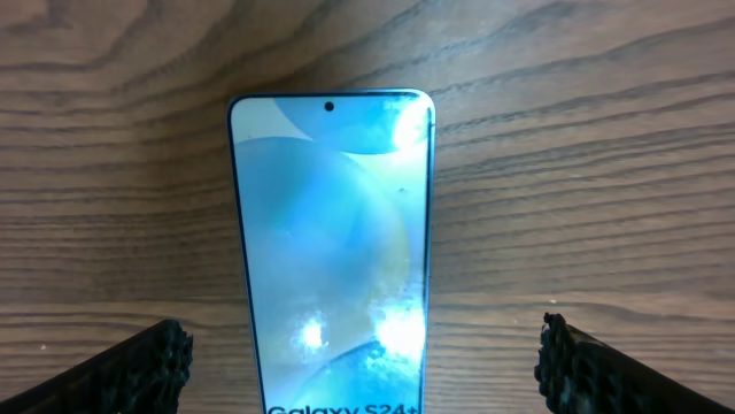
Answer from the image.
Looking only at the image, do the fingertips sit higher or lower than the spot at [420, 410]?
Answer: higher
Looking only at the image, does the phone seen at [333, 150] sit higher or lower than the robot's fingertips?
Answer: higher
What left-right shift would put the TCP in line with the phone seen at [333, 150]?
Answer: left 1.2 cm
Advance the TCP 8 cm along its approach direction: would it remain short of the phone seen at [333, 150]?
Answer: no
